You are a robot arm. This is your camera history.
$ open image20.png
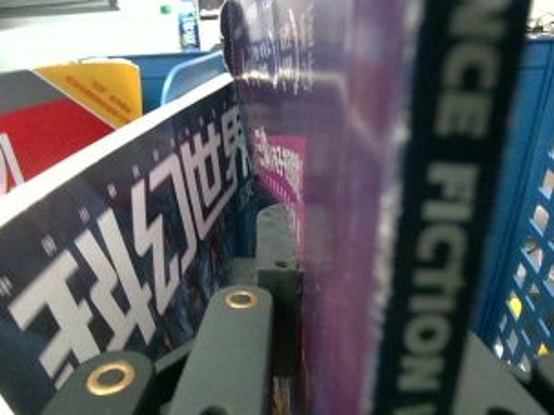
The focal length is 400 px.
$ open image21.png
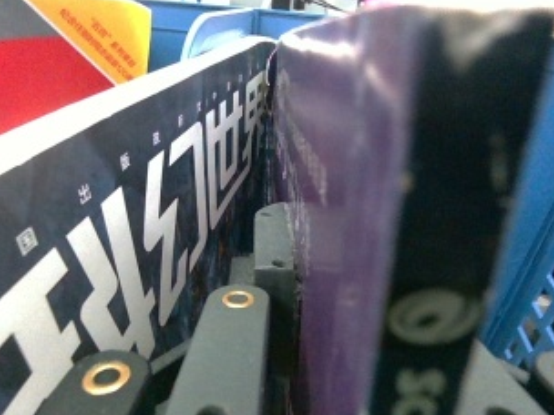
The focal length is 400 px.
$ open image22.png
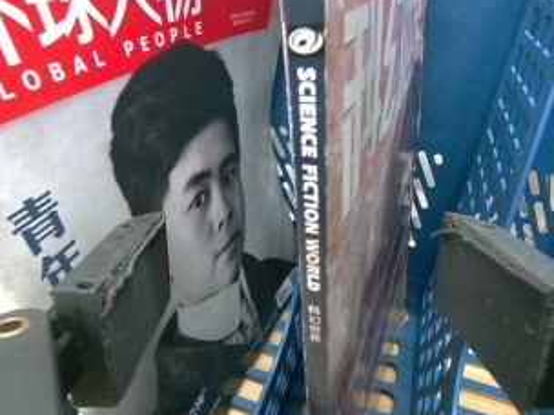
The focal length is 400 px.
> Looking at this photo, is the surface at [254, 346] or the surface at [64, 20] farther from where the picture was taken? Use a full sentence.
From the camera's viewpoint, the farther of the surface at [254, 346] and the surface at [64, 20] is the surface at [254, 346].
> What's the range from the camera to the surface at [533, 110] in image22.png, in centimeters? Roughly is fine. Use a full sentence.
The camera sees the surface at [533, 110] in image22.png at a depth of 16 cm.
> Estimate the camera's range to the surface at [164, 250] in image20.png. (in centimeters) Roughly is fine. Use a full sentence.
The camera is separated from the surface at [164, 250] in image20.png by 13 cm.
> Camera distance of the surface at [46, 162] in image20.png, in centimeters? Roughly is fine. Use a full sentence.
The surface at [46, 162] in image20.png lies at roughly 18 cm from the camera.
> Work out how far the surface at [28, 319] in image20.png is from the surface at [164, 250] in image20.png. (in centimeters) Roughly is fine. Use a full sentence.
In the real scene, the surface at [28, 319] in image20.png and the surface at [164, 250] in image20.png are separated by 6 cm, point to point.
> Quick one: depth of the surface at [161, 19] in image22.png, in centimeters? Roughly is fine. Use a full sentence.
Looking through the camera, the surface at [161, 19] in image22.png is about 17 cm away.
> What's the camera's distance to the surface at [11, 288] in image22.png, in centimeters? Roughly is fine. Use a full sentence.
Seen from the camera, the surface at [11, 288] in image22.png lies at a depth of 12 cm.
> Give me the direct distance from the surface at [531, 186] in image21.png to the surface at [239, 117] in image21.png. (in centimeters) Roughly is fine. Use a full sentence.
The 3D distance between the surface at [531, 186] in image21.png and the surface at [239, 117] in image21.png comes to 15 cm.
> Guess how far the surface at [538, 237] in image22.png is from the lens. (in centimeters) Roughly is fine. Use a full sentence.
The camera is separated from the surface at [538, 237] in image22.png by 29 cm.
